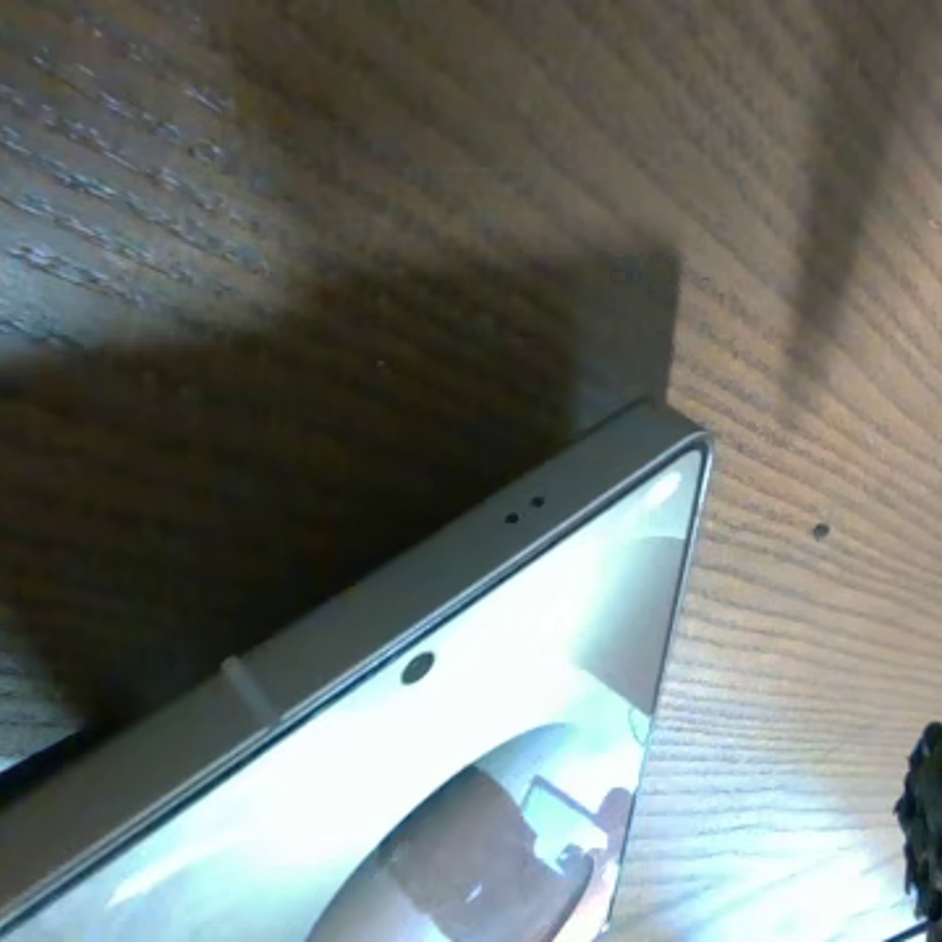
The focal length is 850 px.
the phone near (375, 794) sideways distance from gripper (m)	left 0.015
